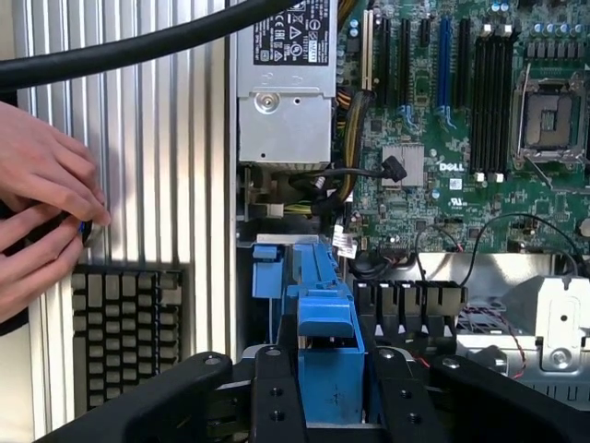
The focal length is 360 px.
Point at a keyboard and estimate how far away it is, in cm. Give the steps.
Position in the image: (123, 331)
Opposite edges: (74, 338), (180, 338)
Apparent span = 180 - 74 = 106 px
True span ≈ 12.1 cm
Distance = focal length · true span / apparent span = 360 · 12.1 / 106 = 41.1 cm
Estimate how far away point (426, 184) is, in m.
0.40
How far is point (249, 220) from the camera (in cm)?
27.6
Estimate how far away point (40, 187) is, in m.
0.33
